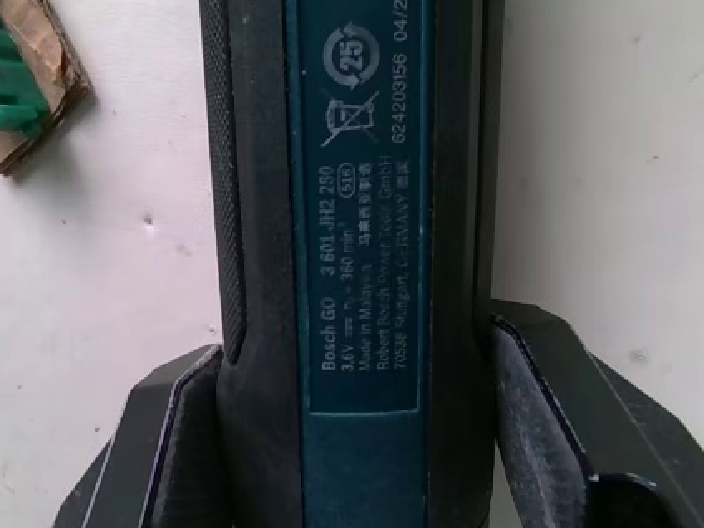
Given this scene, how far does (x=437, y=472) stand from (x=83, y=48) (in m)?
0.089

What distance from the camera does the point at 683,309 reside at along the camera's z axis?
0.096 m

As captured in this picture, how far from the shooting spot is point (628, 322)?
9.8 centimetres

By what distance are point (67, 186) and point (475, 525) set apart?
0.087 m

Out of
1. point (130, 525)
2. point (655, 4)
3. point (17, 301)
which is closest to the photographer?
point (130, 525)

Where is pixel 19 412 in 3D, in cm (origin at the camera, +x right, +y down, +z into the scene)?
(-6.6, 3.0, 12.2)

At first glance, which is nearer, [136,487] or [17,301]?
[136,487]

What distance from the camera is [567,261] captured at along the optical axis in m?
0.098

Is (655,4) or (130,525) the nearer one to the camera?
(130,525)

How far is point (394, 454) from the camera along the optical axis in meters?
0.074

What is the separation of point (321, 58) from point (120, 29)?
5.6 cm

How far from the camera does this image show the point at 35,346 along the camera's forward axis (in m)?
0.119

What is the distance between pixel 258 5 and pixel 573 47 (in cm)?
4.9

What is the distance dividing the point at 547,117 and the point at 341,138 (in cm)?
4.1

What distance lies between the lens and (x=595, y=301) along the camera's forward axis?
9.9cm

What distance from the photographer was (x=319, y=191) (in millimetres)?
68

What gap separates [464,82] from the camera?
6.9 centimetres

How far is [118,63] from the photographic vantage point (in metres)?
0.107

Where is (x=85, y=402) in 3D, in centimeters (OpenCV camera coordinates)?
(-5.1, 2.6, 11.8)

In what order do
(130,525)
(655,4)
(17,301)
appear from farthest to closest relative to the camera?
(17,301)
(655,4)
(130,525)

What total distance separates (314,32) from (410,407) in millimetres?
41

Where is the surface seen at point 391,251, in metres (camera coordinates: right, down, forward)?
(0.004, -0.001, 0.070)

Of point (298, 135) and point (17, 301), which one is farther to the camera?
point (17, 301)
